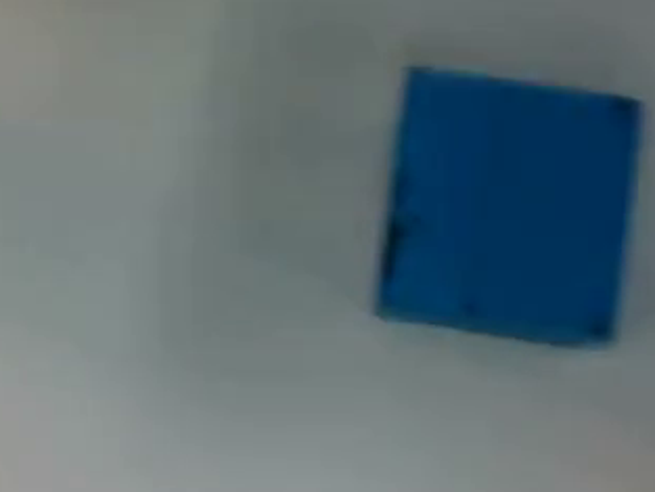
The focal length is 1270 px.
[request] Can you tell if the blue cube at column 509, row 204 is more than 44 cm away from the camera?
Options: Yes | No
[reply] No
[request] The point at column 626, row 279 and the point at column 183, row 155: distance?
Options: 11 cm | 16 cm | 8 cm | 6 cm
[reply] 11 cm
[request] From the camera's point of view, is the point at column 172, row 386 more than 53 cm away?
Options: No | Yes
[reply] No
